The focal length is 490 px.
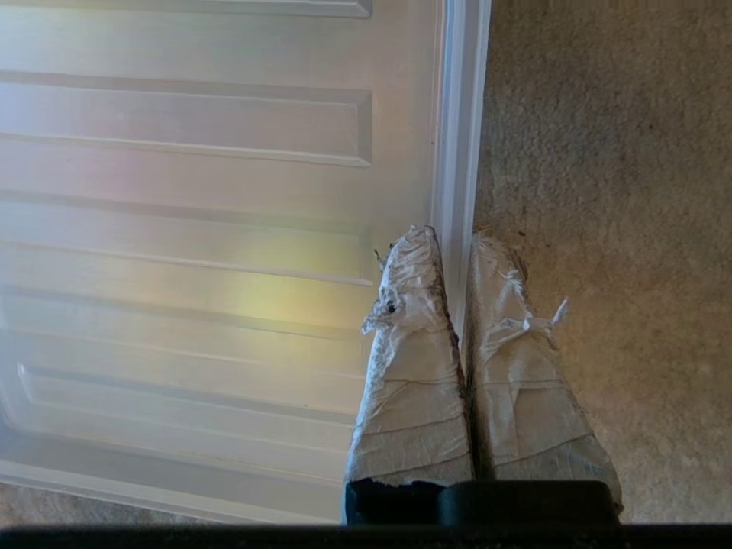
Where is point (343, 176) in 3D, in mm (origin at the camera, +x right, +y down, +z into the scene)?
(-9, -40, 204)

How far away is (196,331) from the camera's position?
0.262 metres

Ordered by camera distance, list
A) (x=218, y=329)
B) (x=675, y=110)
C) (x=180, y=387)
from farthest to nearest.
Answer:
(x=180, y=387) → (x=218, y=329) → (x=675, y=110)

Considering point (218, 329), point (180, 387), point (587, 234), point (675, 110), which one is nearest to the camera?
point (675, 110)

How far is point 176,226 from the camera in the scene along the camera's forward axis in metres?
0.235

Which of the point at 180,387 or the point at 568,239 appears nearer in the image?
the point at 568,239

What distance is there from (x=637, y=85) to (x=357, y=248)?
128 millimetres

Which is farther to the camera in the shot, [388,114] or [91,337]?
[91,337]

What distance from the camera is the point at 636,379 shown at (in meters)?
0.217

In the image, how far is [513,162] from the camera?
201mm

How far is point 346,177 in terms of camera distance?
8.01 inches

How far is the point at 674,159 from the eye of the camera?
0.180 m

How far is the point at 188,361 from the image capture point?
0.900 ft

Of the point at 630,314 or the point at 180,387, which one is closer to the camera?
the point at 630,314

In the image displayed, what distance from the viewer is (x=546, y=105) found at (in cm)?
18.9

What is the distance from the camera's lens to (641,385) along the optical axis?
0.218 m

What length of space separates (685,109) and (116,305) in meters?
0.278

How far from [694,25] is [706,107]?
2.9 centimetres

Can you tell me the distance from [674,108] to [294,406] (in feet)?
0.734

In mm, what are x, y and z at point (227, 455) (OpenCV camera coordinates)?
(-82, 108, 299)

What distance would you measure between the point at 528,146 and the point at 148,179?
0.168 m

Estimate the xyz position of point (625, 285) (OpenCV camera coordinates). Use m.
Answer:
(0.114, 0.005, 0.204)

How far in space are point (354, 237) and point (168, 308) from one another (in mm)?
111
